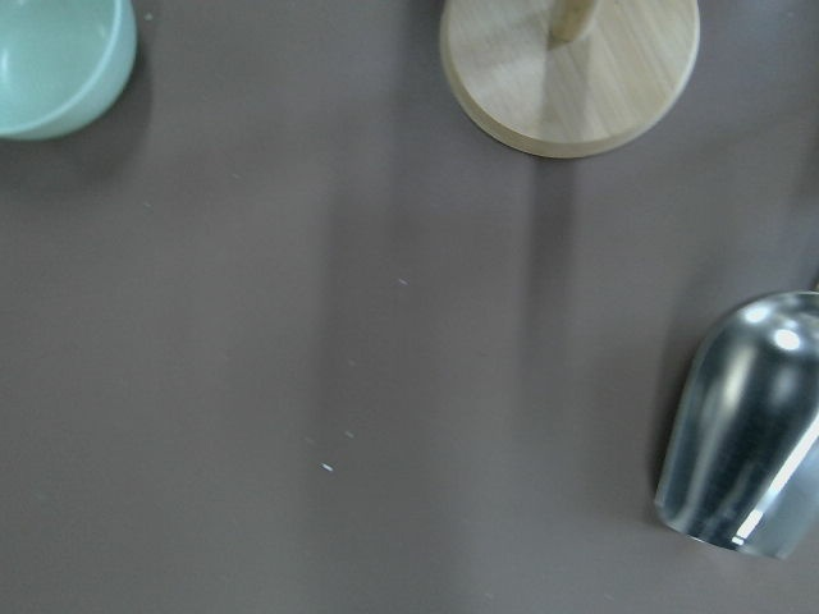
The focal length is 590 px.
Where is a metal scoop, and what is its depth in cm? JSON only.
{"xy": [742, 429], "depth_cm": 30.5}
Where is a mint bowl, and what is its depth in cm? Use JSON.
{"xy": [58, 65], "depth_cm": 37.5}
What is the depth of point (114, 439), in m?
0.36
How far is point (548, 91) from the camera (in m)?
0.34
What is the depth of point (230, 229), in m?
0.36
